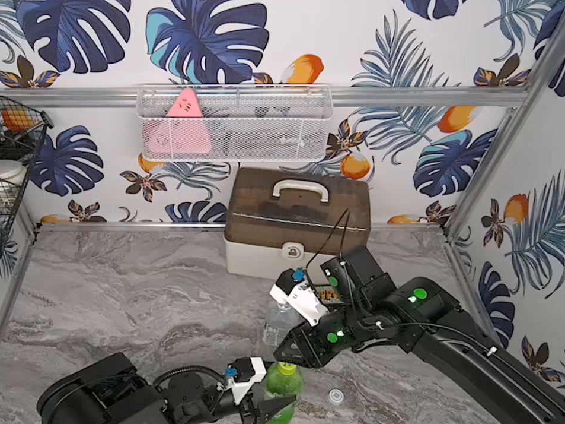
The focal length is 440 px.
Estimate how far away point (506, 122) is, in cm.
99.7
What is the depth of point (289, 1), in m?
0.820
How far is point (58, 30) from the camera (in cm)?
86.2
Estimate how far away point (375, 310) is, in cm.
54.5
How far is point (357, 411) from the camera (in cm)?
91.0
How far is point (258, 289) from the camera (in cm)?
110.7
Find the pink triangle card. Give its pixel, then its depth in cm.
(182, 131), 91.4 cm
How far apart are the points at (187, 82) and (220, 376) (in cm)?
63.1
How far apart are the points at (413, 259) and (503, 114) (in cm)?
38.7
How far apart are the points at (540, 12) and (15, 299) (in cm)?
128.7
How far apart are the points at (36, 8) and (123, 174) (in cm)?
41.0
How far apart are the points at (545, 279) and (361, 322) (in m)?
0.614
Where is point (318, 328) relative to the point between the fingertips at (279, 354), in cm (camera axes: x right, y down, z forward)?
4.5, -5.3, -8.6
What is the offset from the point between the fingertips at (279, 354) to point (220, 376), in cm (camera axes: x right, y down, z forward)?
-9.8, 2.6, -4.5
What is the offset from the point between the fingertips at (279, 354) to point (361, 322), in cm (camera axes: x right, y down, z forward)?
7.8, -7.2, -17.9
